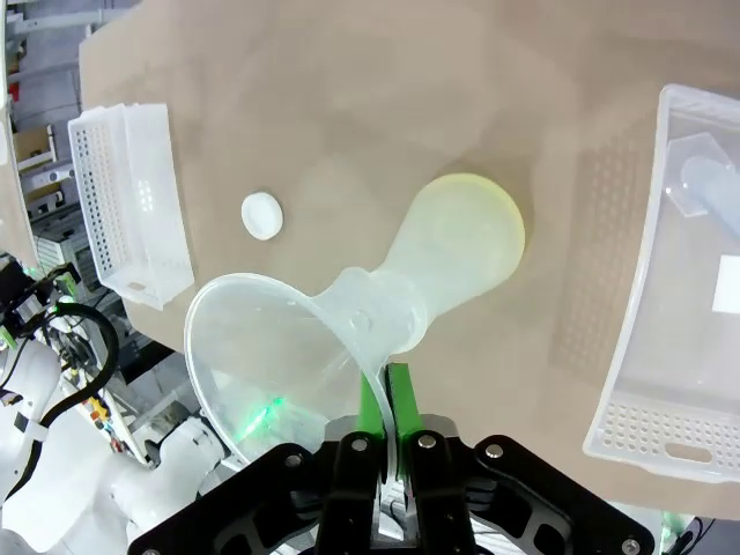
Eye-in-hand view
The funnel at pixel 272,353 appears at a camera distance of 183mm.
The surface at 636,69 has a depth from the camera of 240mm.
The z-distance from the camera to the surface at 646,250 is 229mm.
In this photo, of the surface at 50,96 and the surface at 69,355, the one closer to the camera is the surface at 69,355.
